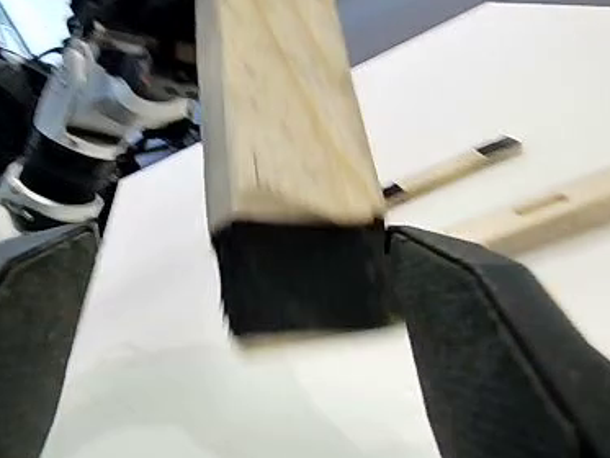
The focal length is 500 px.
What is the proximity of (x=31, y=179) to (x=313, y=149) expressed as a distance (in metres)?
0.242

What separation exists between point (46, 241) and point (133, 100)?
8.29 inches

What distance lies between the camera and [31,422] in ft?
0.236

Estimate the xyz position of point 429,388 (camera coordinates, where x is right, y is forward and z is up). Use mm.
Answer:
(20, 88, -27)

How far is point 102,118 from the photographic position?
28.2cm

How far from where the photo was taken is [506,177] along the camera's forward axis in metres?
0.421

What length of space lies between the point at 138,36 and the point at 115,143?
0.277 feet

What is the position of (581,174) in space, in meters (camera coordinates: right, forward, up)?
(0.200, 0.390, 0.041)

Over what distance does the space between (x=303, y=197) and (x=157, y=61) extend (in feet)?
0.512

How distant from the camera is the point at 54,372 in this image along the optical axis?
0.263ft

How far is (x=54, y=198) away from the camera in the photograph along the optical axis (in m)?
0.315

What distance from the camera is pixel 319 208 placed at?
0.136m

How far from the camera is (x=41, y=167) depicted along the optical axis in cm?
30.3

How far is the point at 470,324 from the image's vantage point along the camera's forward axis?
73 millimetres

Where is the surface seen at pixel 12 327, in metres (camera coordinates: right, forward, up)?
(-0.041, 0.066, -0.014)

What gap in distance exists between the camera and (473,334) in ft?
0.236
